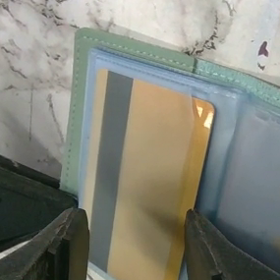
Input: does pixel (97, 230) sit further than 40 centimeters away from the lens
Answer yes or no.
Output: no
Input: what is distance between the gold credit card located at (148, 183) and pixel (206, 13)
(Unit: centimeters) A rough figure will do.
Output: 6
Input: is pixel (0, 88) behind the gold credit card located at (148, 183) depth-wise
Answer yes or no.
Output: yes
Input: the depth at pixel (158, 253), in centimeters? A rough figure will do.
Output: 16
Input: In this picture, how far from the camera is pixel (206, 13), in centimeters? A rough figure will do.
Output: 14
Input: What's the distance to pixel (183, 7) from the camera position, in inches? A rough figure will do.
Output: 6
